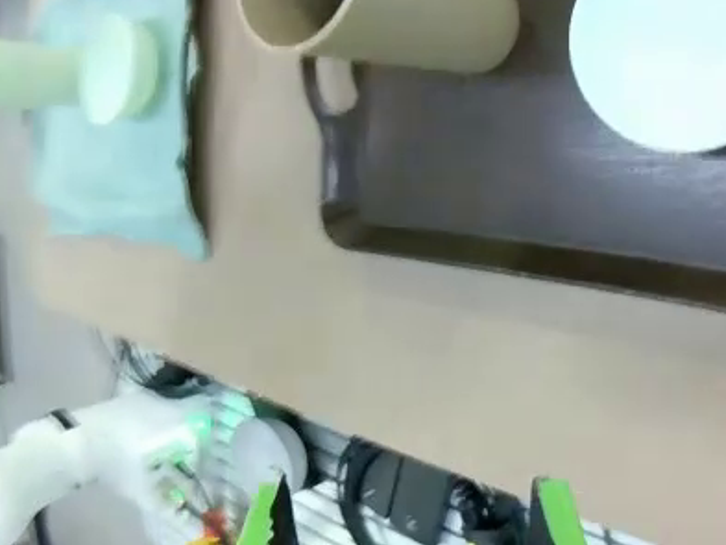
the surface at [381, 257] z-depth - 501 mm.
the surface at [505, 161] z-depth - 421 mm.
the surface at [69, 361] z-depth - 2913 mm.
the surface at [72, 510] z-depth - 3176 mm.
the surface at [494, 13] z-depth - 372 mm.
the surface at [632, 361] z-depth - 381 mm.
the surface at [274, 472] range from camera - 747 mm.
